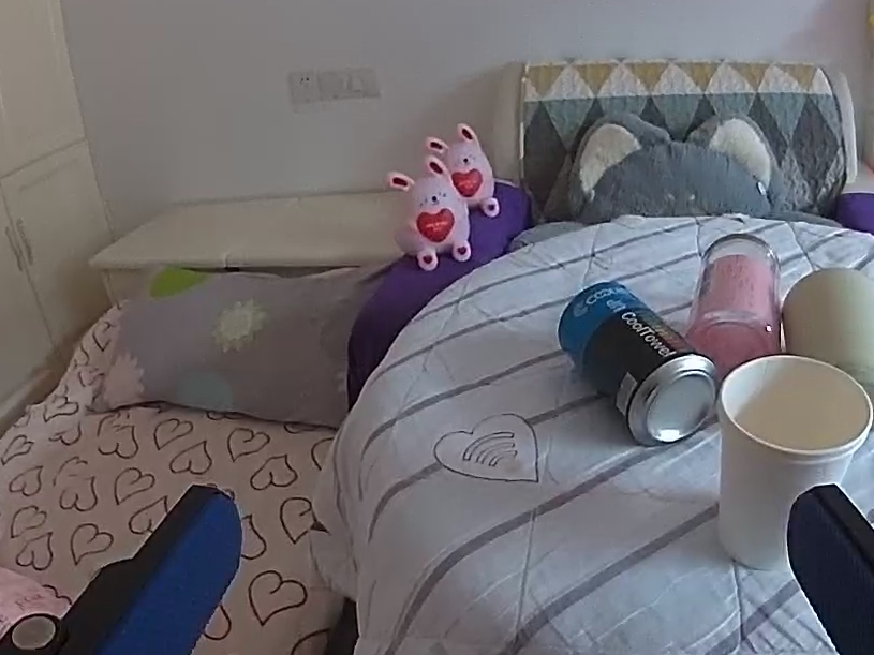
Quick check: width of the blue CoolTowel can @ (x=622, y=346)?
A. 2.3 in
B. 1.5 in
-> A
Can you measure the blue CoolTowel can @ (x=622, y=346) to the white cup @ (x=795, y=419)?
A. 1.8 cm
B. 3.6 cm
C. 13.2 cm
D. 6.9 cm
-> C
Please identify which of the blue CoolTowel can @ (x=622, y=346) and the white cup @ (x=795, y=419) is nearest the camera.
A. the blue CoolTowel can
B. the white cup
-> B
